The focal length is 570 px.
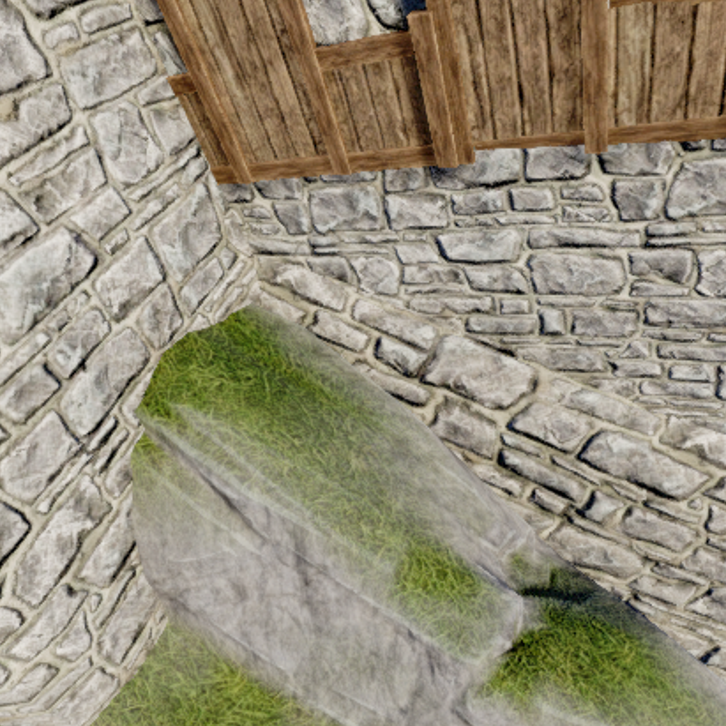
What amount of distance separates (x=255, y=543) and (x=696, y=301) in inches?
162

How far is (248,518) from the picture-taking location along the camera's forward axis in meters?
4.64

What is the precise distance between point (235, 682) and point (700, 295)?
512cm

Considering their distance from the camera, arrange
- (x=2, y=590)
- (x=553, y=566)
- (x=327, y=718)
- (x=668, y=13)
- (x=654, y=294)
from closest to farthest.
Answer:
(x=668, y=13)
(x=2, y=590)
(x=654, y=294)
(x=327, y=718)
(x=553, y=566)

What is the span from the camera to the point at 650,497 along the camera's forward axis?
602 cm

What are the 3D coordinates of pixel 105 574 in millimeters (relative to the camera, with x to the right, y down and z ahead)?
(-1973, 1604, 4539)

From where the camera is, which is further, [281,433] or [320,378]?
[320,378]

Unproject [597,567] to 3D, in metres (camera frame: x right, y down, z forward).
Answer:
(2.87, 2.46, 7.00)

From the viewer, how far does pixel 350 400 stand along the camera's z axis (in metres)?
5.46

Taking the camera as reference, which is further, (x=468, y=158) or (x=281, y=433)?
(x=281, y=433)

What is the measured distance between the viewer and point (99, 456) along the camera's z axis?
440 cm

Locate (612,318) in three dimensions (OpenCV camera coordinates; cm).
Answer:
(222, -41, 494)

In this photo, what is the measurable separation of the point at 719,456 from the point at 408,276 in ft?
11.7

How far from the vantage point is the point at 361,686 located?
16.0 ft

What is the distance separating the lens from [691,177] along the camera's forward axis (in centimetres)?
383

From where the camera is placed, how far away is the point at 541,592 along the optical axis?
5.50m

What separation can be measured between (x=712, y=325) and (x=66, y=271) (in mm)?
5073

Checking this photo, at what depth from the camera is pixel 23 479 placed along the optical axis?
3870 millimetres

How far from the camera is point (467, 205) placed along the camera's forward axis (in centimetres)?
461

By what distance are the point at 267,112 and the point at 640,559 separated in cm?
630

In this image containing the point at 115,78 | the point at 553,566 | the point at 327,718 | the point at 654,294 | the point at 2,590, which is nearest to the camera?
the point at 2,590

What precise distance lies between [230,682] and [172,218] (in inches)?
160

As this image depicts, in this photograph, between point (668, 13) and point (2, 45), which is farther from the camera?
point (2, 45)
